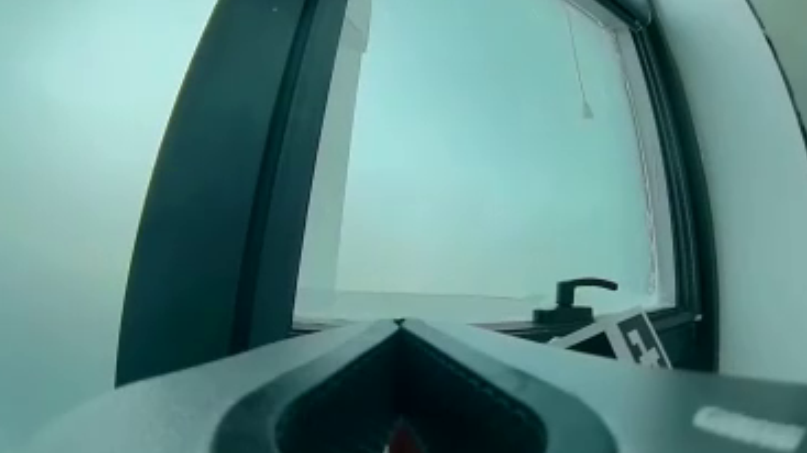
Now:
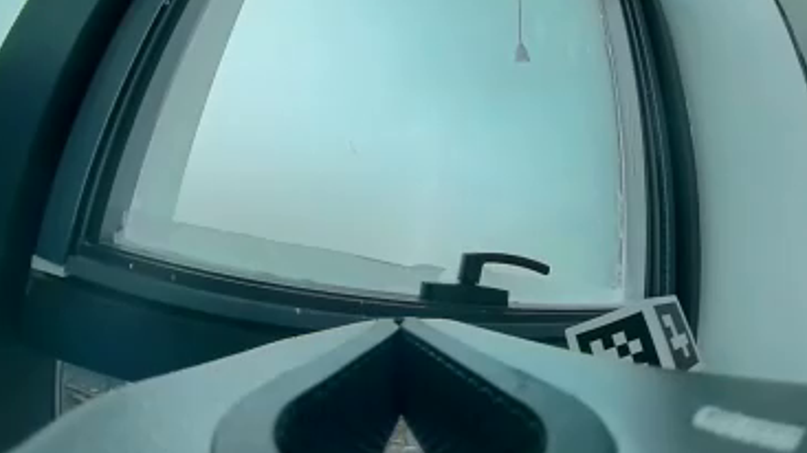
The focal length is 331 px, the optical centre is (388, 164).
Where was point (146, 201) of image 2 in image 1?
[310, 275]
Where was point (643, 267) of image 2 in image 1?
[672, 276]
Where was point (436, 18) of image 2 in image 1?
[509, 78]
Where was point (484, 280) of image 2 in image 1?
[577, 301]
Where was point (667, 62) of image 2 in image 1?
[678, 97]
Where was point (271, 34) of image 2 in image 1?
[389, 102]
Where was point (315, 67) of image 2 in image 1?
[430, 132]
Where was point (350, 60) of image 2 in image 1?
[455, 124]
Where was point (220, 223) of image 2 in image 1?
[377, 285]
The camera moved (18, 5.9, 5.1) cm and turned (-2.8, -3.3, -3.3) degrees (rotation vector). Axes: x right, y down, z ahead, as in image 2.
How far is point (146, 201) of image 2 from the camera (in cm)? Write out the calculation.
In image 1: (310, 275)
Lens distortion: too large to triangulate
Estimated depth ≈ 30.4 cm
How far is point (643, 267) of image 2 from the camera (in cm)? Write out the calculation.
In image 1: (672, 276)
Lens distortion: too large to triangulate
Estimated depth ≈ 51.0 cm
